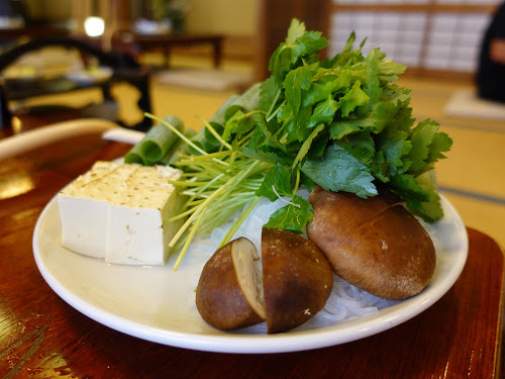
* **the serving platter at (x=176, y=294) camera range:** 29 centimetres
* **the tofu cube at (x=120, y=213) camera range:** 32 centimetres
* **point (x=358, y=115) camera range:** 29 centimetres
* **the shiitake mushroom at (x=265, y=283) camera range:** 25 centimetres
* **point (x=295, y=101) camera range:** 30 centimetres
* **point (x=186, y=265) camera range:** 32 centimetres
